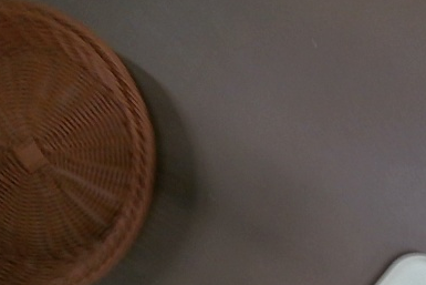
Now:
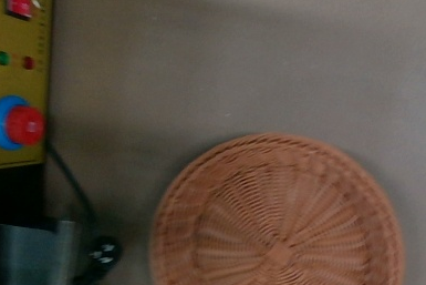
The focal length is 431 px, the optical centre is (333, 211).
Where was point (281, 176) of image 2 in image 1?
[63, 72]
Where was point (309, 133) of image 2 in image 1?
[115, 41]
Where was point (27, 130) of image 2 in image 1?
out of view
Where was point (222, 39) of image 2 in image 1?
out of view
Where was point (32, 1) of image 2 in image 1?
out of view
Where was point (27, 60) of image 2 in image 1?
out of view
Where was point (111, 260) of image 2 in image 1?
out of view
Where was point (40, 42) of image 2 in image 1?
out of view
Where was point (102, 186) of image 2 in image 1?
out of view
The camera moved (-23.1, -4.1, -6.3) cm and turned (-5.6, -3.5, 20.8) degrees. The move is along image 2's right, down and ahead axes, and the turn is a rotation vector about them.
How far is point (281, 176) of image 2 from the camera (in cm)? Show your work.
Same point in image 1: (63, 72)
Lens distortion: small
Without the rotation = (63, 72) rotated by (5.6, 3.5, -20.8) degrees = (54, 132)
Parallax in x = 54 - 281 = -227 px
Pixels from centre = 54 - 333 = -279 px
Depth = (focal length * move right - pixels from centre * move ahead) / parallax = (431 * (-23.1) - (-279) * (-6.3)) / (-227) = (-9956.1 - 1757.7) / (-227) = -11713.8 / (-227) = 51.6 cm
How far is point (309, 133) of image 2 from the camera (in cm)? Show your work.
Same point in image 1: (115, 41)
Lens distortion: small
Without the rotation = (115, 41) rotated by (5.6, 3.5, -20.8) degrees = (87, 84)
Parallax in x = 87 - 309 = -222 px
Pixels from centre = 87 - 333 = -246 px
Depth = (focal length * move right - pixels from centre * move ahead) / parallax = (431 * (-23.1) - (-246) * (-6.3)) / (-222) = (-9956.1 - 1549.8) / (-222) = -11505.9 / (-222) = 51.8 cm
